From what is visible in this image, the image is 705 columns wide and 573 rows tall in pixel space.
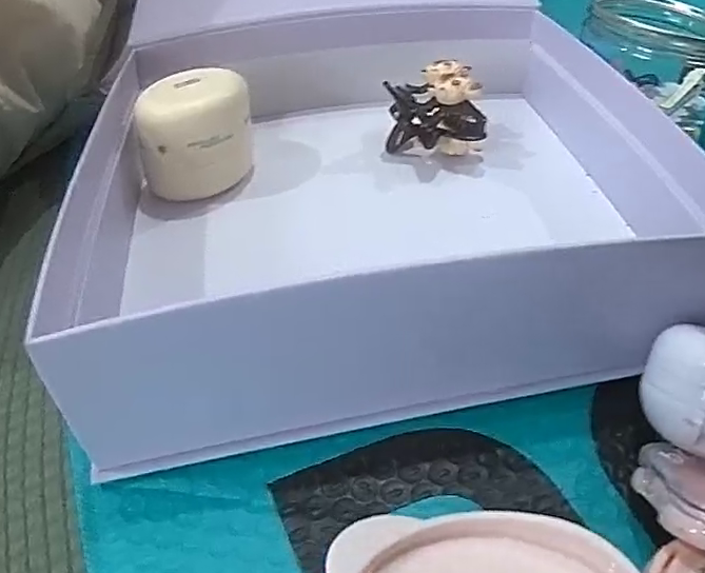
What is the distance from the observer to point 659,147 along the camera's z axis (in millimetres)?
236

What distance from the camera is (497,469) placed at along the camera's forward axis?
18.2 centimetres

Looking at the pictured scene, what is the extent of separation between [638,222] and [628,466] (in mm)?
117

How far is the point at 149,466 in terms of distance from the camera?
0.19 meters

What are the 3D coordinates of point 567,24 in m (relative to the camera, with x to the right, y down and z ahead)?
(0.151, -0.211, 0.460)

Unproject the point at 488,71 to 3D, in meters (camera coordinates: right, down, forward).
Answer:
(0.071, -0.126, 0.355)

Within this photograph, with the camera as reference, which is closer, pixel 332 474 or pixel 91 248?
pixel 332 474

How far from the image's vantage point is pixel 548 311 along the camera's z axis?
177mm

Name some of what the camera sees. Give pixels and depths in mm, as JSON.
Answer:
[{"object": "open lavender box", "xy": [392, 349], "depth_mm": 176}, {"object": "dark hair clip", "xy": [434, 112], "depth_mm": 291}, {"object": "cream jar", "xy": [192, 133], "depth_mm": 267}]

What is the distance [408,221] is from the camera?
0.887 feet

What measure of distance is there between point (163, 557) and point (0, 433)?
0.310ft

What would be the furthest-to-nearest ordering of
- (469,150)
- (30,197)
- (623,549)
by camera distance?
(30,197), (469,150), (623,549)

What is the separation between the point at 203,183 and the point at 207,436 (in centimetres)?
13.6

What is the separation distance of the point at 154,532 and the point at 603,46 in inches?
10.97

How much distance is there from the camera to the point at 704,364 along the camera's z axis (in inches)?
6.26

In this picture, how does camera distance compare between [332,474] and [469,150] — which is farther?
[469,150]

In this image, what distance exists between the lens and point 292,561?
16.6cm

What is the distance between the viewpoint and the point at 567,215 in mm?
271
